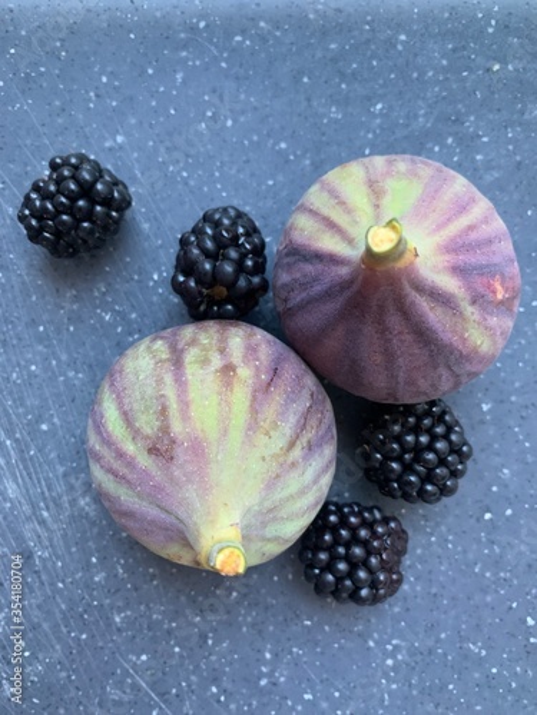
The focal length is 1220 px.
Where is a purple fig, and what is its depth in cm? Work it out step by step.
Pixel: (395, 279)
Edges: (324, 176), (470, 379)
Size in pixels = sqrt((470 - 324)**2 + (379 - 176)**2) = 250 px
Real size ~ 5.0 cm
Depth = focal length * real size / size in pixels = 1220 * 5.0 / 250 = 24.4 cm
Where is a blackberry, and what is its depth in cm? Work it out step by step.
Pixel: (415, 452)
Edges: (358, 461), (470, 445)
Size in pixels = sqrt((470 - 358)**2 + (461 - 445)**2) = 113 px
Real size ~ 2.5 cm
Depth = focal length * real size / size in pixels = 1220 * 2.5 / 113 = 27.0 cm
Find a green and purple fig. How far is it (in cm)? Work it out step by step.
Pixel: (211, 444)
Edges: (128, 349), (294, 541)
Size in pixels = sqrt((294 - 128)**2 + (541 - 349)**2) = 254 px
Real size ~ 5.1 cm
Depth = focal length * real size / size in pixels = 1220 * 5.1 / 254 = 24.5 cm
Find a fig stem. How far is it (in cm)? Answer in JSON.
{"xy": [387, 246], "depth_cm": 22.8}
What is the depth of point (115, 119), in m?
0.296
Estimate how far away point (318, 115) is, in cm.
29.7
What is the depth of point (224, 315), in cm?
26.8
